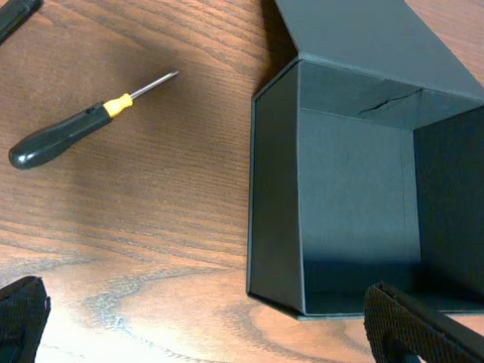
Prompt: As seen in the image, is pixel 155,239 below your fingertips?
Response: No

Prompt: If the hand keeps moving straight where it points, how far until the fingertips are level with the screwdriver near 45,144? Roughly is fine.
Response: 15cm

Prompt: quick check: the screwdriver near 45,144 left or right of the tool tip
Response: Left

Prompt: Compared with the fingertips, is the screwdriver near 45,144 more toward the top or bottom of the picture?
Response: Top

